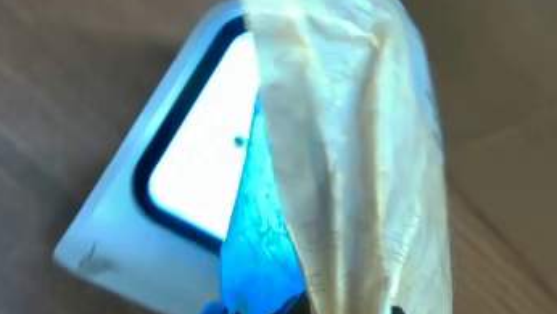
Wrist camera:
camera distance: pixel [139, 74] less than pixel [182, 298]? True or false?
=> false
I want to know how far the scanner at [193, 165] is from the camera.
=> About 19.0 centimetres.
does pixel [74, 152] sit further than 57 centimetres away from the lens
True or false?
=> false
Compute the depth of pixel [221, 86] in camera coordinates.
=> 19.0 centimetres.
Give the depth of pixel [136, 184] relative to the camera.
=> Depth: 18.4 centimetres.
